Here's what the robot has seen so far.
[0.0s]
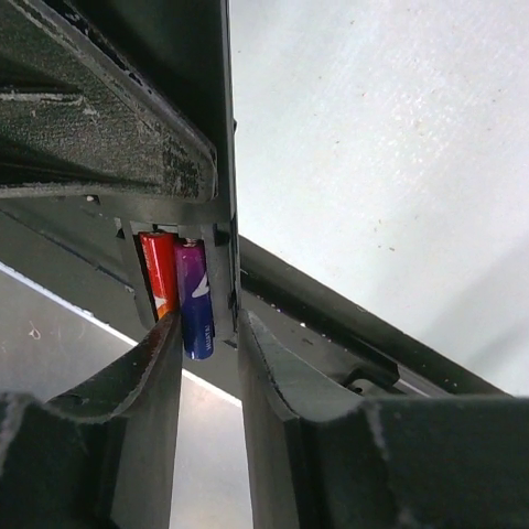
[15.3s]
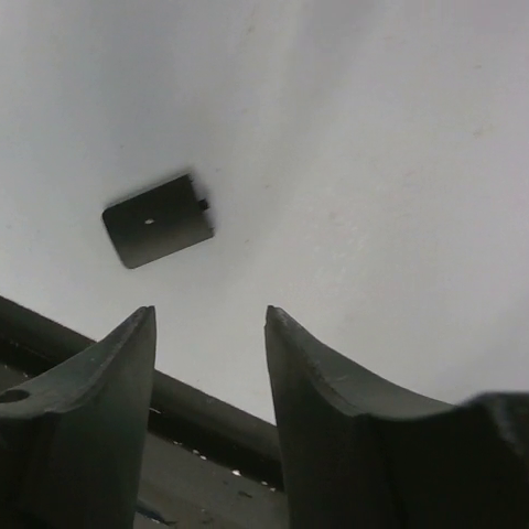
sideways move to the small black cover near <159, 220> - 3 cm left
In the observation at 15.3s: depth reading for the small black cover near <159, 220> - 25 cm
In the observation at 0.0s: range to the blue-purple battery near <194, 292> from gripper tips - 2 cm
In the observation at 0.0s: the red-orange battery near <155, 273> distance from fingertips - 3 cm
